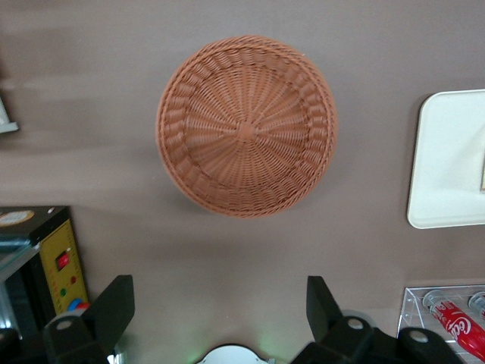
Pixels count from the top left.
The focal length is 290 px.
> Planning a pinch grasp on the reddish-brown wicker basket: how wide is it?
28.6 cm
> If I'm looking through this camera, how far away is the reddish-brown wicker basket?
50.9 cm
